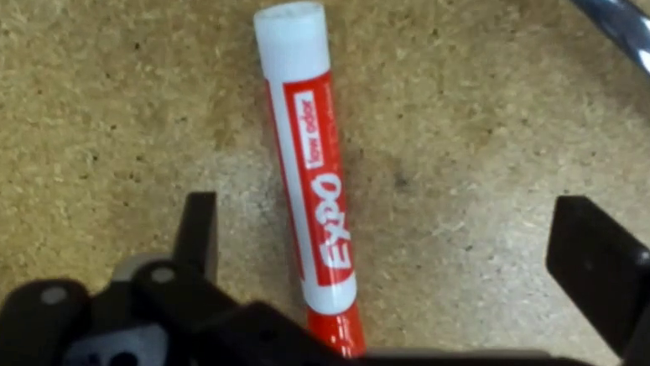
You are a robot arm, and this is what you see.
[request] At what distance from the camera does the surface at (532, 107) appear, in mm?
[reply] 185mm, roughly.
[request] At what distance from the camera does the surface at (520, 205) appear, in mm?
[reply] 201mm, roughly.
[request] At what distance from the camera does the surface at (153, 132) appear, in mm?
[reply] 181mm, roughly.
